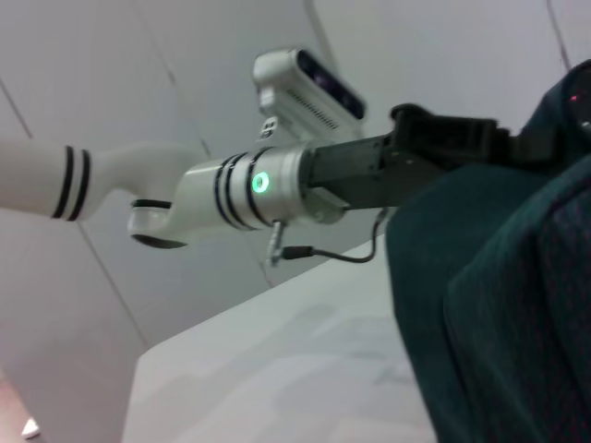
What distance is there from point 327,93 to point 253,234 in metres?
1.251

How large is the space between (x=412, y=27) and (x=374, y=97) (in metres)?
0.346

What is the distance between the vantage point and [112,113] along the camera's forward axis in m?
1.482

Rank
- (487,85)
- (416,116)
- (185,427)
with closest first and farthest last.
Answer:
(416,116), (185,427), (487,85)

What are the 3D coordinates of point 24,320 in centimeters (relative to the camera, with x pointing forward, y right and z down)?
(153.9, -75.7, 26.4)

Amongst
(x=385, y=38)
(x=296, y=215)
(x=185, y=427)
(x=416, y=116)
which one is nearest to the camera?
(x=416, y=116)

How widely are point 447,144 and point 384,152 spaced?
0.118 feet

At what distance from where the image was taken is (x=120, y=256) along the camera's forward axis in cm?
156.1

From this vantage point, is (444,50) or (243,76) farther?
(243,76)

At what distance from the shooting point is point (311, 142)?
0.366m

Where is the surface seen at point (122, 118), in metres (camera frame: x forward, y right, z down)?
(1.489, -0.476, -0.280)

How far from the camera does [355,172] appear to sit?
32.1 cm

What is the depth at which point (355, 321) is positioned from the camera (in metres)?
0.518

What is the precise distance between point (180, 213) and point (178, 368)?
0.215m

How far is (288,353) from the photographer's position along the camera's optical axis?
50.8 centimetres

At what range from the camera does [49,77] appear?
1439 millimetres

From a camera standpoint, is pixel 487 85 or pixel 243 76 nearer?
pixel 487 85

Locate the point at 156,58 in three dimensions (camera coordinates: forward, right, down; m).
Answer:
(1.464, -0.379, -0.431)

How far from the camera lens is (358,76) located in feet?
4.341

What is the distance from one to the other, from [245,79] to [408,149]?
1.293m

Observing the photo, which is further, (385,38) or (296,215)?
(385,38)

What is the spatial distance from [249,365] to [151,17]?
3.865 feet

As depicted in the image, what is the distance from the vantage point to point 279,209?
36.9cm
